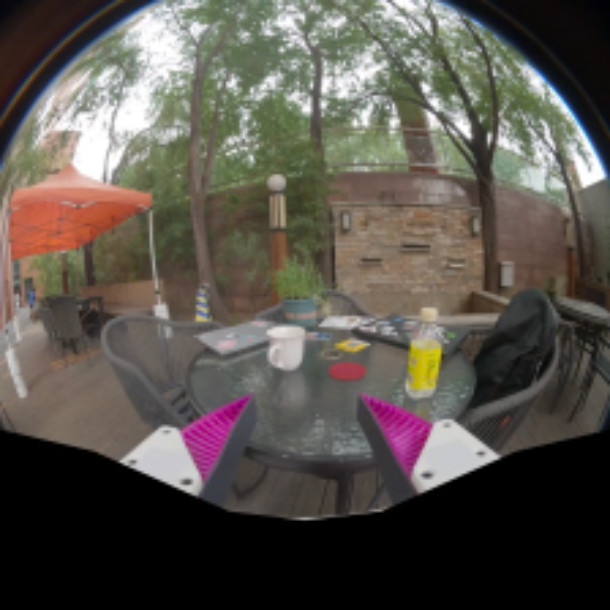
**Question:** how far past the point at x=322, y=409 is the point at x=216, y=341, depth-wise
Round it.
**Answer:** 32 centimeters

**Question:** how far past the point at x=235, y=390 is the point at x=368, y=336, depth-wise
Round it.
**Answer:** 28 centimeters

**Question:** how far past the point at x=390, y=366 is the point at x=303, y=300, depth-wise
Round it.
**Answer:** 36 centimeters

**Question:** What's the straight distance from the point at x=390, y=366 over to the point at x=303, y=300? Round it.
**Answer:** 46 centimeters

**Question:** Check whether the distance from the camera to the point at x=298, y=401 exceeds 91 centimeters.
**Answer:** no

